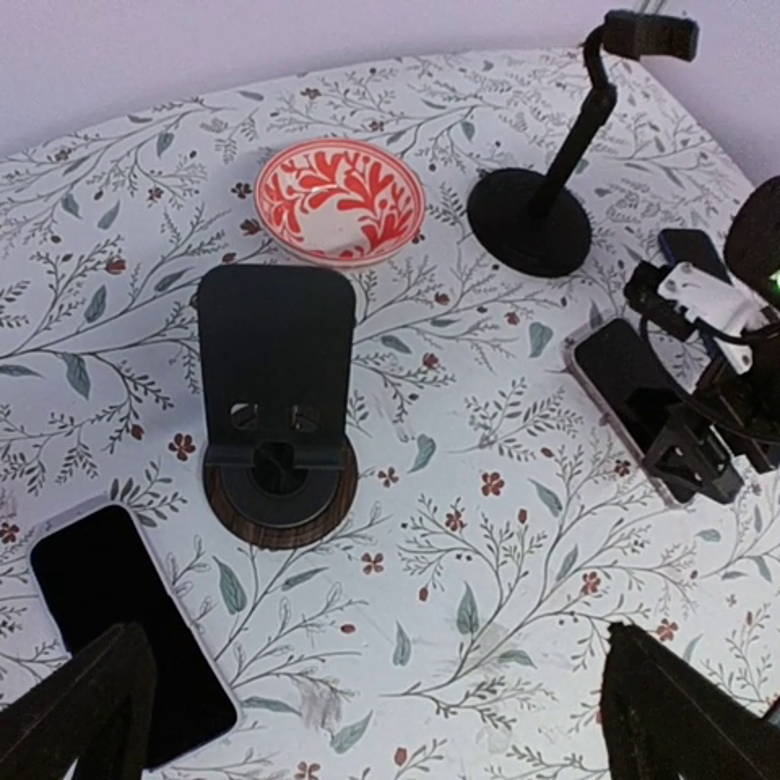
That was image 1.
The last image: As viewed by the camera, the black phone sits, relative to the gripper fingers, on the right.
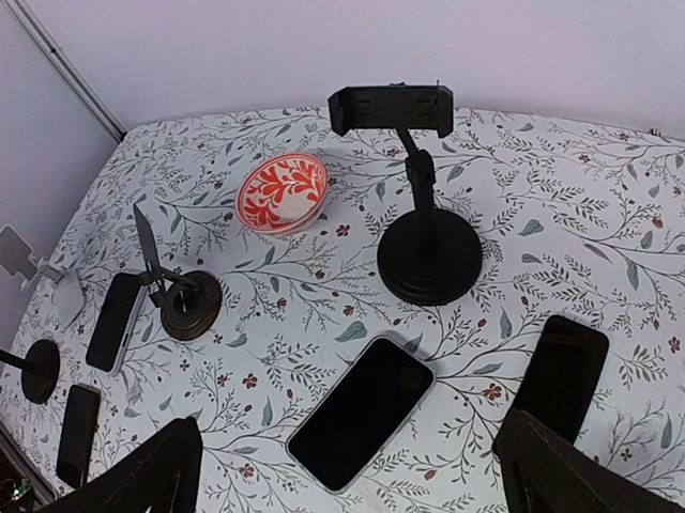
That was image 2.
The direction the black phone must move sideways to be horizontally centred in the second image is left.
